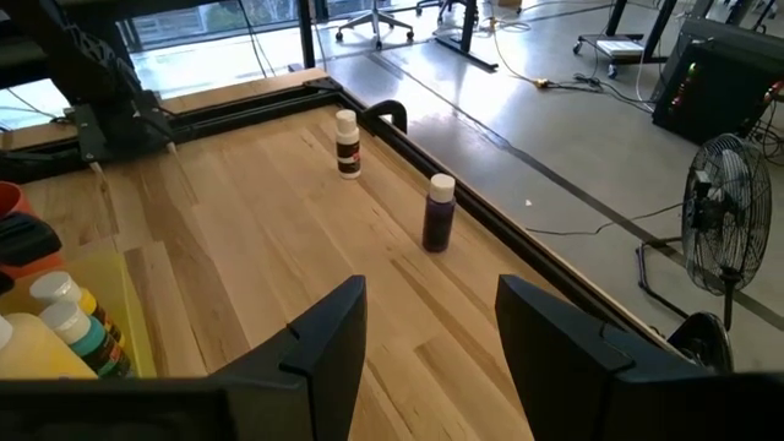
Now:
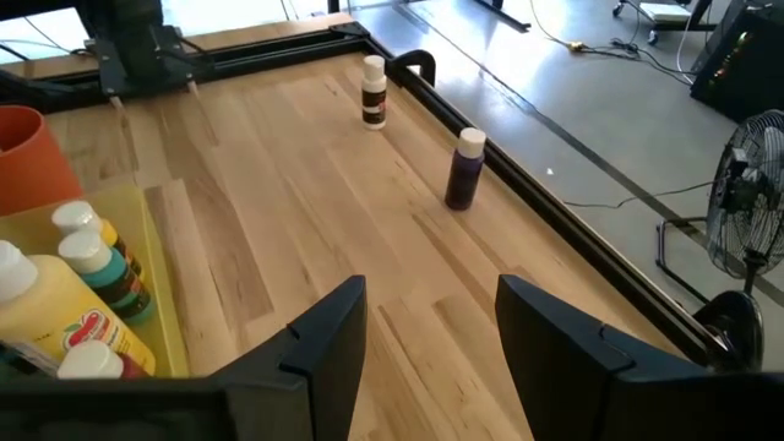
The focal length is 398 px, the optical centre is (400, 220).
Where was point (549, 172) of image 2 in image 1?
[527, 203]
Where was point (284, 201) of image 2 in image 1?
[265, 255]
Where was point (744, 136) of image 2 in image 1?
[704, 159]
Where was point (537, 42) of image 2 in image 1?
[505, 80]
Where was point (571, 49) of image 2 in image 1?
[538, 86]
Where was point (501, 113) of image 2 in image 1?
[476, 149]
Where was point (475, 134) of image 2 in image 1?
[444, 180]
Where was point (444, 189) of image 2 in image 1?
[420, 232]
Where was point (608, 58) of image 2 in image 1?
[573, 92]
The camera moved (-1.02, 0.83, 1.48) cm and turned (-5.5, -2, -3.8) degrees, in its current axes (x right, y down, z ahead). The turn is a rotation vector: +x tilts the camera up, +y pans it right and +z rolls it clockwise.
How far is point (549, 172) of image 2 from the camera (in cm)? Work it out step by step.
Same point in image 1: (527, 203)
Lens distortion: small
Without the rotation = (527, 203) rotated by (5.5, 2, 3.8) degrees = (546, 173)
Shift in x = 546 - 549 = -3 px, too small to triangulate
Depth ~ 187.6 cm
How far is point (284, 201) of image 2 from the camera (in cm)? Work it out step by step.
Same point in image 1: (265, 255)
Lens distortion: small
Without the rotation = (265, 255) rotated by (5.5, 2, 3.8) degrees = (280, 208)
Shift in y = 208 - 201 = 7 px, too small to triangulate
Depth ~ 47.3 cm
